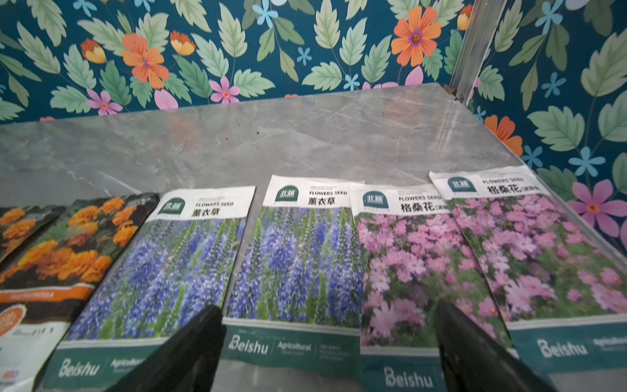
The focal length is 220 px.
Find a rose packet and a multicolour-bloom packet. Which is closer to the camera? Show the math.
Rose packet: at (419, 259), depth ≈ 18.8 cm
Multicolour-bloom packet: at (558, 285), depth ≈ 16.4 cm
Depths: 16.4 < 18.8
Closer: multicolour-bloom packet
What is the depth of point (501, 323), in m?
0.152
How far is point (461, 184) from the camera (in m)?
0.241
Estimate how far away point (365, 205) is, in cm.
23.2
